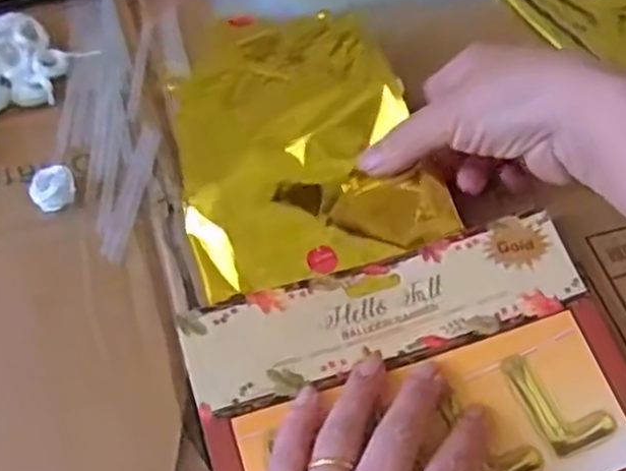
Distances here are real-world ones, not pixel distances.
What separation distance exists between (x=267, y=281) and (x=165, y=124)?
11.5cm

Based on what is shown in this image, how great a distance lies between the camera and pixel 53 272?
0.36 m

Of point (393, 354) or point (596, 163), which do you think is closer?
point (596, 163)

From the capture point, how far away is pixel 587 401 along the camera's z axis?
0.34m

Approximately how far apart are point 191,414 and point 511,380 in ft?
0.48

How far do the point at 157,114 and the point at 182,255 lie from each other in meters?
0.09

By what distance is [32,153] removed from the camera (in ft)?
1.31

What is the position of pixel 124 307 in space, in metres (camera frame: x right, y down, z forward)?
(-0.089, 0.034, 0.352)

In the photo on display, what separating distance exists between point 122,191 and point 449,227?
170 mm

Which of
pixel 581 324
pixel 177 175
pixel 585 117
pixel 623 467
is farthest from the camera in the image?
pixel 177 175

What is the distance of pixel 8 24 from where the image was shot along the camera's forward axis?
435mm

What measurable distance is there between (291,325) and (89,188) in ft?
0.42

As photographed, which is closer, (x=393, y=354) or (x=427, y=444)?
(x=427, y=444)

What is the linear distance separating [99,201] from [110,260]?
37mm

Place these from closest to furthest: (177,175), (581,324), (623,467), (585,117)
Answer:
(585,117) < (623,467) < (581,324) < (177,175)

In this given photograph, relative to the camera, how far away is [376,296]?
0.36 meters

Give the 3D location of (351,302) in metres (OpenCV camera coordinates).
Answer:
(0.019, 0.033, 0.362)

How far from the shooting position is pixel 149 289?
0.36 metres

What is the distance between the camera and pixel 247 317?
0.35 metres

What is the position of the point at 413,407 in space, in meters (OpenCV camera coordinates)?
(0.042, 0.072, 0.310)

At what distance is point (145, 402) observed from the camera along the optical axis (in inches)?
12.97

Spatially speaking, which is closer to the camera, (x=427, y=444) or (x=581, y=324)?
(x=427, y=444)

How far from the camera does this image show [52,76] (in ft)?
1.40
